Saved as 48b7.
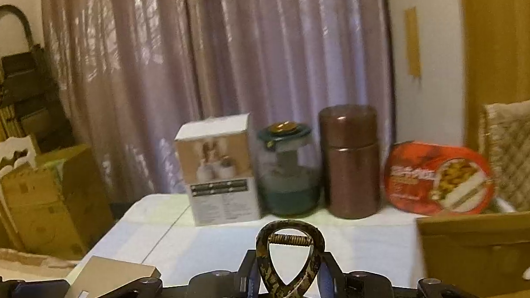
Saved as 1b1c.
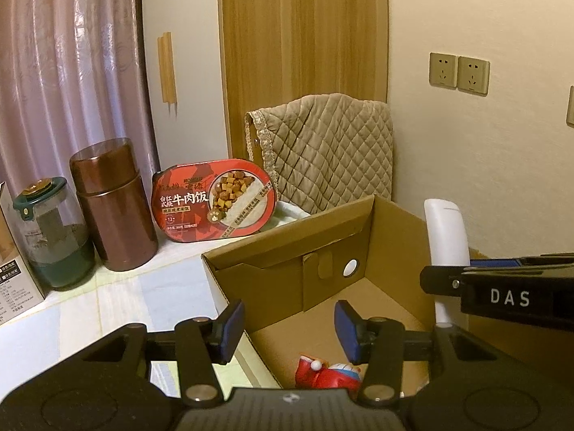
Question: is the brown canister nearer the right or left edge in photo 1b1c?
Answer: Left.

